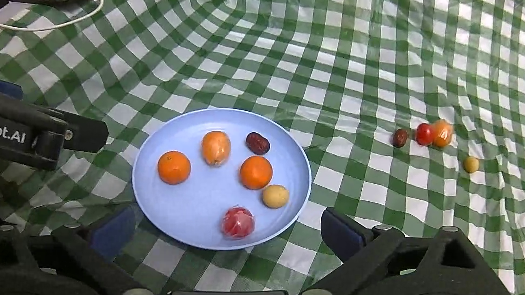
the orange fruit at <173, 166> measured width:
3.7 centimetres
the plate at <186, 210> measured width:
19.8 centimetres
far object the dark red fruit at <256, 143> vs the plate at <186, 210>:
The dark red fruit
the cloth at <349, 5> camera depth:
56.5 centimetres
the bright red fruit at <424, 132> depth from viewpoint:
39.2 centimetres
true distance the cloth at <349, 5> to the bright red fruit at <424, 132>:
32.4 centimetres
